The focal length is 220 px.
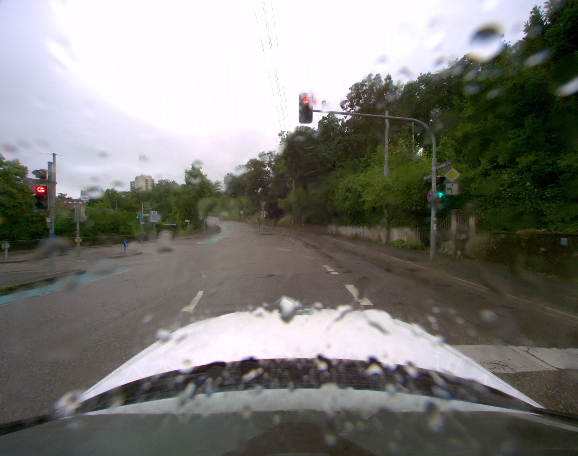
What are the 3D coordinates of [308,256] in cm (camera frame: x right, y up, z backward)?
(76, -141, -1047)

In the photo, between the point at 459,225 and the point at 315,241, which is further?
the point at 315,241

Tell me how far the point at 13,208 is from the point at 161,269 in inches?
970

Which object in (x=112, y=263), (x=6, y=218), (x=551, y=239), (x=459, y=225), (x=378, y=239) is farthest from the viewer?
(x=6, y=218)

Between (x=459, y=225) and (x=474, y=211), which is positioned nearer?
(x=474, y=211)

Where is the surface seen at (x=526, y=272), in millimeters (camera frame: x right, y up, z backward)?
(6908, -1338, -6392)

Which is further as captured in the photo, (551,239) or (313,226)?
(313,226)

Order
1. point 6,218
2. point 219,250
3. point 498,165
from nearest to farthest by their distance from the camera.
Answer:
point 498,165 < point 219,250 < point 6,218

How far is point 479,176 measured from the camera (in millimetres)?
8434

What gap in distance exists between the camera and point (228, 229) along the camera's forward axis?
130 ft

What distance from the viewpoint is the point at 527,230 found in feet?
21.5

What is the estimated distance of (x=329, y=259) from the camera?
9.86 metres

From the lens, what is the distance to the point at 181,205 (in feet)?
108

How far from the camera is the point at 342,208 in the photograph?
2052 cm

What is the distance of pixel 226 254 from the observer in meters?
11.9

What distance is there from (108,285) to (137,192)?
87.1 metres

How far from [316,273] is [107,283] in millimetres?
6308

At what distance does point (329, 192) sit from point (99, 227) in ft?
83.0

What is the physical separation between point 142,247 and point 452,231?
2192cm

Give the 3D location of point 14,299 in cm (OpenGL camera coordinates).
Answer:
(-670, -173, -520)

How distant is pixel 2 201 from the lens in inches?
770

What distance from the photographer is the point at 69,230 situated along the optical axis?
2205cm

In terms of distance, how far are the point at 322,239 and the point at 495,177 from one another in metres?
13.8
